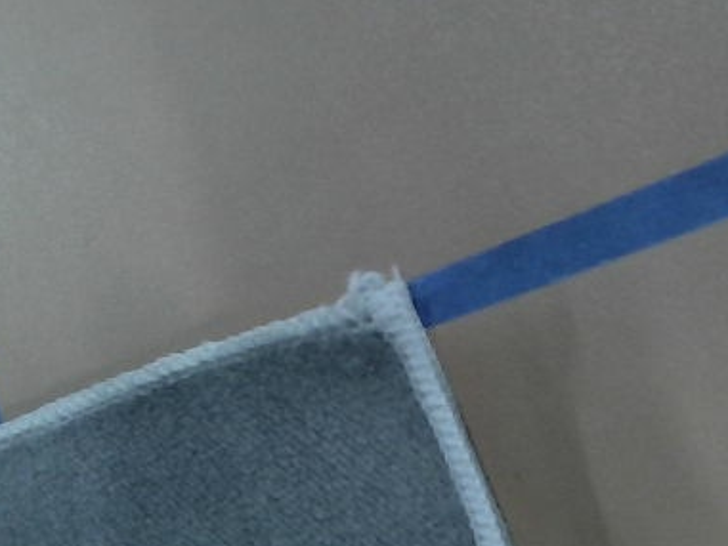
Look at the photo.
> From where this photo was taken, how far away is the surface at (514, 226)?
About 163mm.
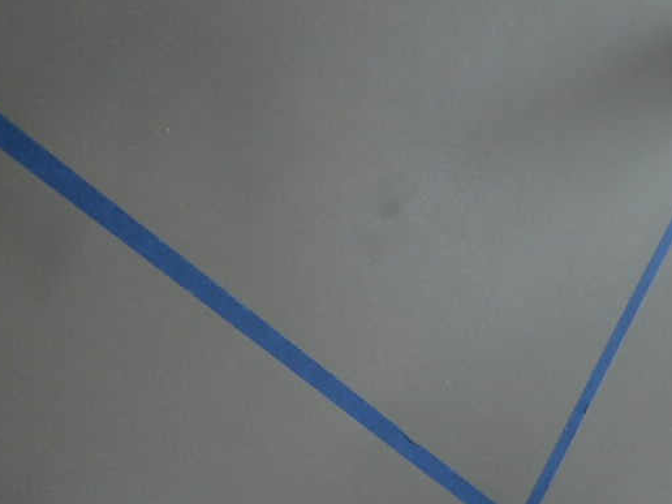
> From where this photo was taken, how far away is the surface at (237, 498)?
About 266mm.
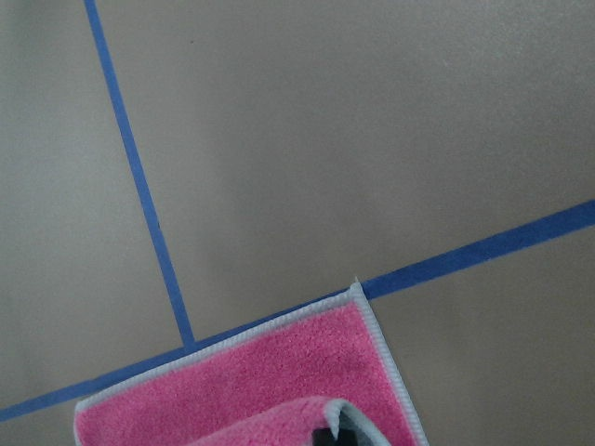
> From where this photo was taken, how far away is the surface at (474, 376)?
About 203mm.
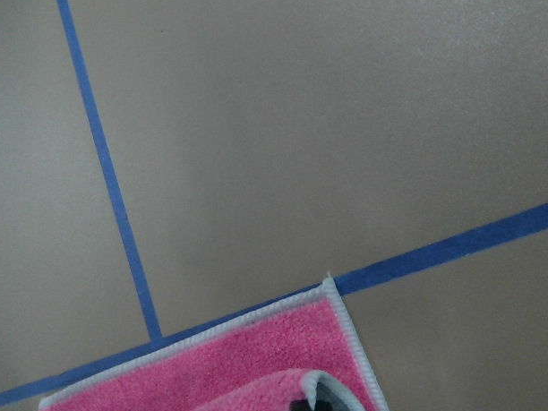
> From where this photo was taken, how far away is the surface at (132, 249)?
About 273mm.
